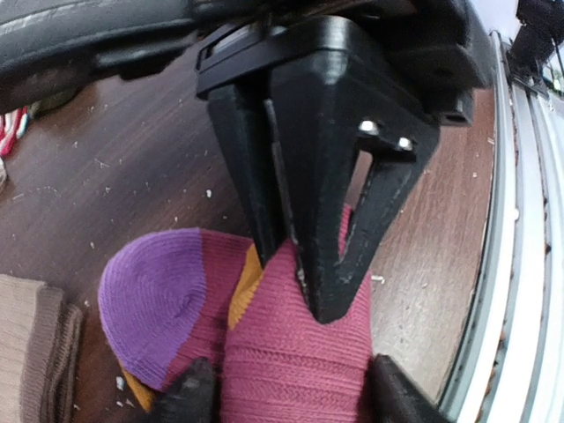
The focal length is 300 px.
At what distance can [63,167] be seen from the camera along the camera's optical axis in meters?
0.171

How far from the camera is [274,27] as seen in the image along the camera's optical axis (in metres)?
0.067

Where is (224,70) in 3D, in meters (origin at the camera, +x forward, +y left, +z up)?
(0.085, 0.021, 0.048)

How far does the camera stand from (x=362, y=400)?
0.266 ft

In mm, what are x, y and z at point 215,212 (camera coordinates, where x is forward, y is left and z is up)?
(156, 40, 4)

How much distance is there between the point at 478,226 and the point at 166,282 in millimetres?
176

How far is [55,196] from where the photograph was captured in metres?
0.157

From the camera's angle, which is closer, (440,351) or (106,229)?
(440,351)

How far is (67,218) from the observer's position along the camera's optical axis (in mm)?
148

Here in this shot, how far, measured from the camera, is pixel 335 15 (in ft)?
0.191

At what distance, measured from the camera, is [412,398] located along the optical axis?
0.208 feet

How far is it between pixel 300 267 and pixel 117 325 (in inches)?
2.80

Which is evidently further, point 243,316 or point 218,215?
point 218,215

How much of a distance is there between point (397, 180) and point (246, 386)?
0.258ft

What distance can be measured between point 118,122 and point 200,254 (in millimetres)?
151

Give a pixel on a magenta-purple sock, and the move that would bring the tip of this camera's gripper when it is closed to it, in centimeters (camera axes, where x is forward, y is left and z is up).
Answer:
(291, 344), offset (-1.1, 0.1, 1.6)

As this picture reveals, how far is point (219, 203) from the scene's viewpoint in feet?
0.523
